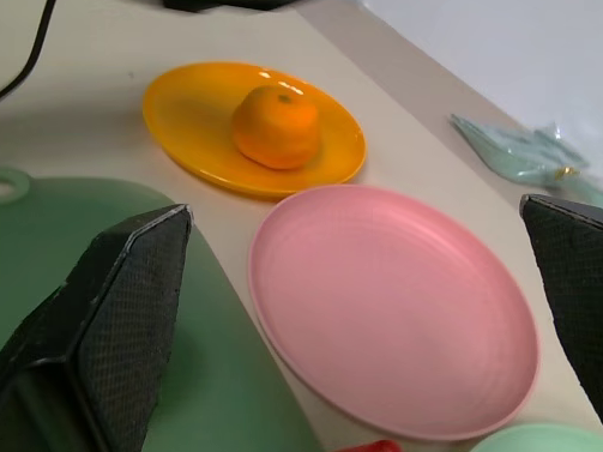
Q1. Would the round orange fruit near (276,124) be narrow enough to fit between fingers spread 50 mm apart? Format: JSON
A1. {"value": false}

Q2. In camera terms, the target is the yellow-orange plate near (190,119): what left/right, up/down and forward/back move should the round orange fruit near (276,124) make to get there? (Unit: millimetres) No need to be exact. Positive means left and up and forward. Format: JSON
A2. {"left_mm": 78, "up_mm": 10, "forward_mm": 39}

